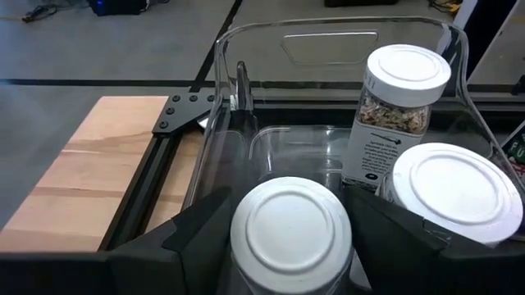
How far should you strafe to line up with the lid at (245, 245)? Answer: 0.016 m to the left.
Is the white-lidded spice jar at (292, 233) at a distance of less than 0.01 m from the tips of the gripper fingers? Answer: No.
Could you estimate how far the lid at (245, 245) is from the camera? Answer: Approximately 0.084 m.
